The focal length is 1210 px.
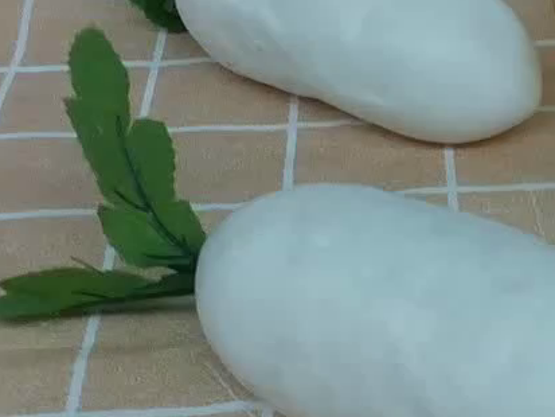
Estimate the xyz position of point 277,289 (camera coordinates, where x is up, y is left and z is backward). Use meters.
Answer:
(-0.017, 0.000, -0.257)

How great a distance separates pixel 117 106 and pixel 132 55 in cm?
12.6

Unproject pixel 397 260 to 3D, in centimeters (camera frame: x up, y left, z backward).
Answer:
(-1.1, -2.5, -24.9)

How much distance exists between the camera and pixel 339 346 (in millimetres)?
249

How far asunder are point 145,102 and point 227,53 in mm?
35

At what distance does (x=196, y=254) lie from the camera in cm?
29.8

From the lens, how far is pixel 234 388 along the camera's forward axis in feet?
0.97

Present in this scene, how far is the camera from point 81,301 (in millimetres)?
311

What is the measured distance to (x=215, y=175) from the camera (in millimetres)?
364

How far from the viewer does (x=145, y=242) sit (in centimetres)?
28.9

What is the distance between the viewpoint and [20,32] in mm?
438

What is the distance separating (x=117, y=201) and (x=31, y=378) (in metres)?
0.05

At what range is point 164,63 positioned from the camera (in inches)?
16.30

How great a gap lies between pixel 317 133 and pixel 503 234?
12.8 cm

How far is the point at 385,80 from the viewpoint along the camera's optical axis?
34.6 centimetres

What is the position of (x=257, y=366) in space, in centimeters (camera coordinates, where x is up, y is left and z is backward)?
(-3.4, 0.4, -26.4)
